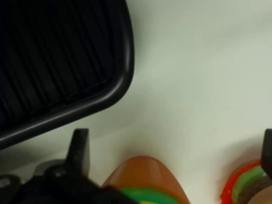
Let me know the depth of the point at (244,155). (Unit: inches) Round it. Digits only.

11

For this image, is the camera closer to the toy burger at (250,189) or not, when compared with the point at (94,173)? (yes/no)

Yes

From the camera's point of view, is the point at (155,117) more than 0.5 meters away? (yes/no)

No

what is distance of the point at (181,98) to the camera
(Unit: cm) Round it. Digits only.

26

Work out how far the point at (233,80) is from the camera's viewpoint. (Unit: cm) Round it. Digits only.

26

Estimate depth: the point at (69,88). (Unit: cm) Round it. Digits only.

26

